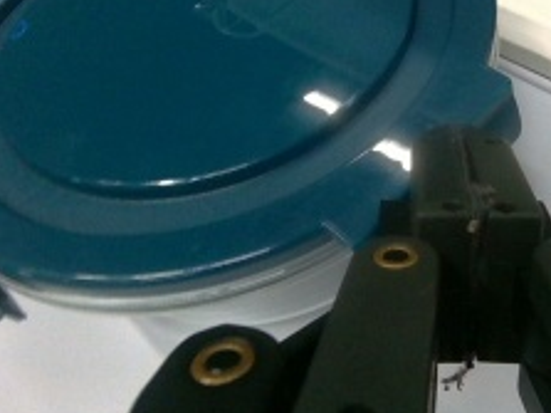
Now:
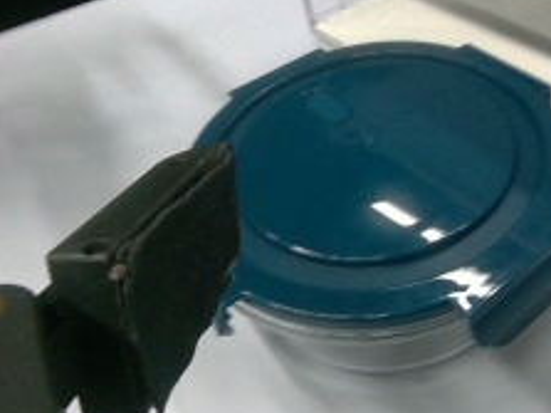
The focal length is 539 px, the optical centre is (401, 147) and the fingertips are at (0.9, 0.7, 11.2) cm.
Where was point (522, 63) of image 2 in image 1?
out of view
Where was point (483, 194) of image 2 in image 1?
[372, 54]
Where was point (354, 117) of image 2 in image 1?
out of view
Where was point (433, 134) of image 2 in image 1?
out of view
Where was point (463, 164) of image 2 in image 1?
[341, 20]
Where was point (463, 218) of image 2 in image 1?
[347, 90]
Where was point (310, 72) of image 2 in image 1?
out of view
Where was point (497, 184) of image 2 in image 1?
[391, 39]
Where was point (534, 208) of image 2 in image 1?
[447, 68]
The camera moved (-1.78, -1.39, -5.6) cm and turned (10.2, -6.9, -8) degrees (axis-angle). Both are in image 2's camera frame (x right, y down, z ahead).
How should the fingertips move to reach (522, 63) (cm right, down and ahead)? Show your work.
Same point in image 1: out of view, so can't triangulate
Depth by eye ~ 32.8 cm
Right of the camera = (x - centre x) * depth / focal length = (522 - 401) * 32.8 / 539 = 7.4 cm
Down from the camera = (y - centre y) * depth / focal length = (63 - 147) * 32.8 / 539 = -5.1 cm
From the fingertips = (right, down, depth) - fingertips = (7.4, -5.1, 32.8) - (0.9, 0.7, 11.2) = (6.5, -5.8, 21.6) cm
Between the fingers? no
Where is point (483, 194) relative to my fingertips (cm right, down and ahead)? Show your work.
Same point in image 1: (372, 54)
Lens distortion: small
Corrected for the turn = (372, 54) rotated by (-10.2, 6.9, 8) degrees = (443, 152)
Shift in y = 152 - 194 = -42 px
Pixels from centre = 152 - 147 = 5 px
Depth = (focal length * move down - pixels from centre * move ahead) / shift = (539 * (-1.39) - 5 * (-5.6)) / (-42) = (-749.21 - (-28)) / (-42) = -721.21 / (-42) = 17.2 cm
Right of the camera = (x - centre x) * depth / focal length = (483 - 401) * 17.2 / 539 = 2.6 cm
Down from the camera = (y - centre y) * depth / focal length = (194 - 147) * 17.2 / 539 = 1.5 cm
From the fingertips = (right, down, depth) - fingertips = (2.6, 1.5, 17.2) - (0.9, 0.7, 11.2) = (1.7, 0.8, 6.0) cm
Between the fingers? no
